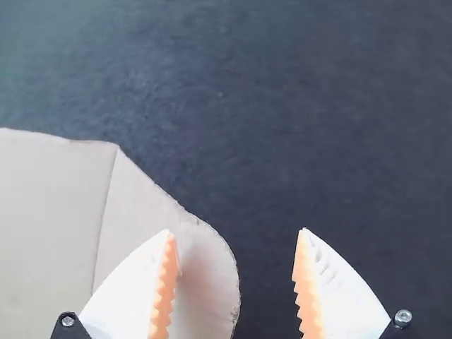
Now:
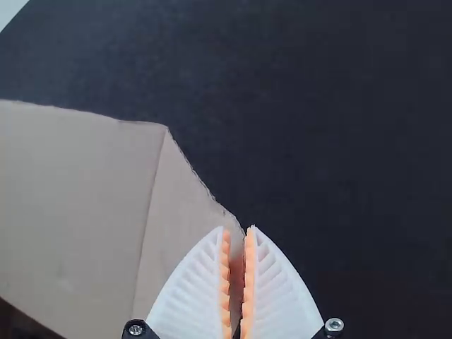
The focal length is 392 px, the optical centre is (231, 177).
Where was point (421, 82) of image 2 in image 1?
[391, 79]
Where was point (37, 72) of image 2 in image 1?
out of view
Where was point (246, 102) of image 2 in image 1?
[200, 106]
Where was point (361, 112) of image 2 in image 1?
[326, 113]
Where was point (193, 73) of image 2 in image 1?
[144, 76]
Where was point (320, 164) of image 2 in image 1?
[282, 173]
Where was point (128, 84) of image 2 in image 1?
[78, 90]
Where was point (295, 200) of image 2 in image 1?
[254, 214]
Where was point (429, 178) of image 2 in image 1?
[402, 184]
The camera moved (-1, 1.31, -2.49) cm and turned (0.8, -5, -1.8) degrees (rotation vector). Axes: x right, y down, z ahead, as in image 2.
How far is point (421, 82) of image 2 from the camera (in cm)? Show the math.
Same point in image 1: (391, 79)
Lens distortion: too large to triangulate
Depth ≈ 35.5 cm
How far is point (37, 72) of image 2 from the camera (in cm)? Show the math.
Same point in image 1: out of view, so can't triangulate
Depth ≈ 45.7 cm
